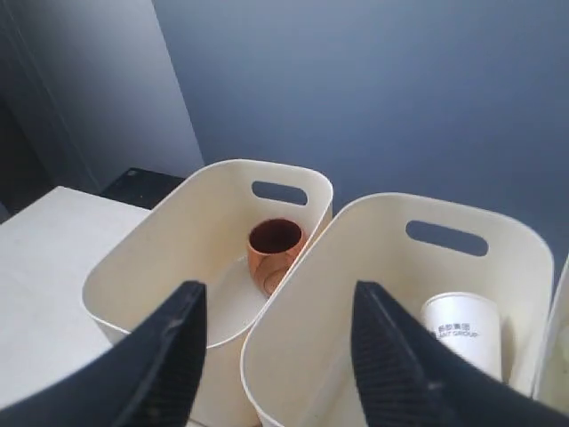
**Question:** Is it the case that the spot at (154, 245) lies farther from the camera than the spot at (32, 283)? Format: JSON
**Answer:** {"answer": false}

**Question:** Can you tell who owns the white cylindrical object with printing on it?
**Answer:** No, I can't tell from the photo who owns it.

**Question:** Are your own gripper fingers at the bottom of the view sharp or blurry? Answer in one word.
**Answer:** Blurry

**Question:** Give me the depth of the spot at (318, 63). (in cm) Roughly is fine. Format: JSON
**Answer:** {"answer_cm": 77}

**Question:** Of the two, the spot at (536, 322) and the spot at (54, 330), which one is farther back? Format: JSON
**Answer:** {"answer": "spot at (54, 330)"}

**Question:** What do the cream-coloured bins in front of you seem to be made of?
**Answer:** They seem to be made of smooth, moulded plastic.

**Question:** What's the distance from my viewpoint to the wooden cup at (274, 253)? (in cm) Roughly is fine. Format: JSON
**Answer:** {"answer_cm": 47}

